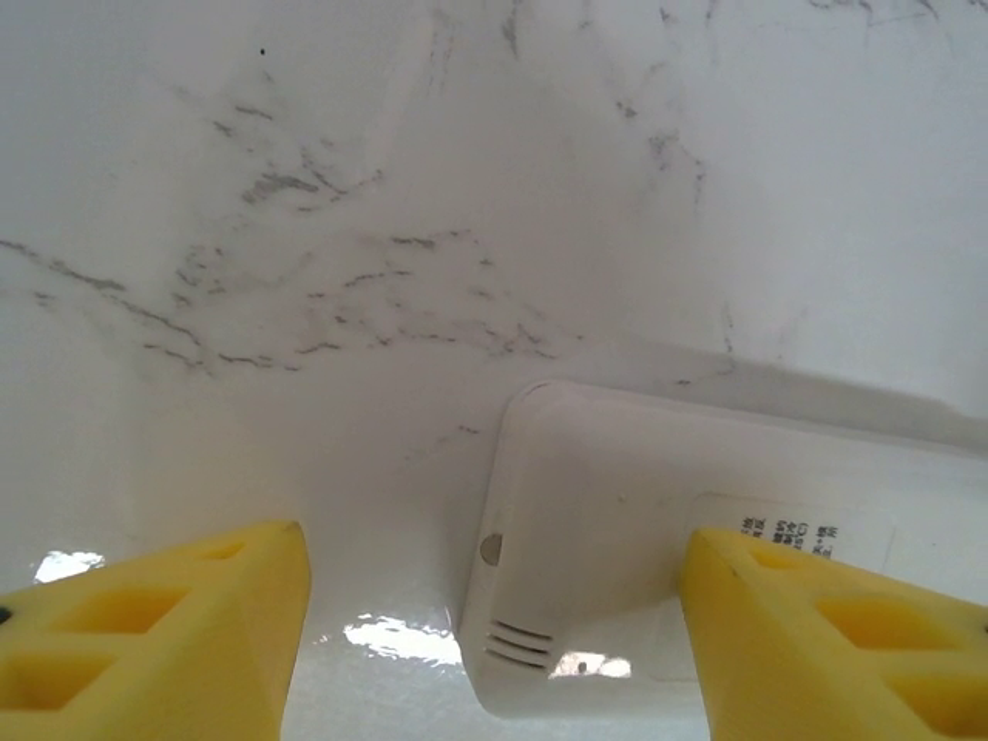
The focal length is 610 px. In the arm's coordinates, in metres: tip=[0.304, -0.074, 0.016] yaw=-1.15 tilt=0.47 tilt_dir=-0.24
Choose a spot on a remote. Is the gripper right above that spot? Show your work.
Remote: pixel (649, 502)
Spot straight below the gripper: (498, 556)
Gap right in the image ≈ 0.021 m
Gap up in the image ≈ 0.012 m
Image right, in the arm's axes = (cos(yaw), sin(yaw)) = (cos(-1.15), sin(-1.15)) = (0.408, -0.913)
Image up, in the arm's axes = (-sin(yaw), cos(yaw)) = (0.913, 0.408)
Move = gap right * image right + gap up * image up = 0.021 * (0.408, -0.913) + 0.012 * (0.913, 0.408) = (0.020, -0.014) m
Target = tip + move = (0.304, -0.074) + (0.020, -0.014) = (0.324, -0.088) m
Distance to move = sqrt(0.020^2 + (-0.014)^2) = 0.024 m
Lined up (within 0.02 m)? 0.024 >= 0.02, so no
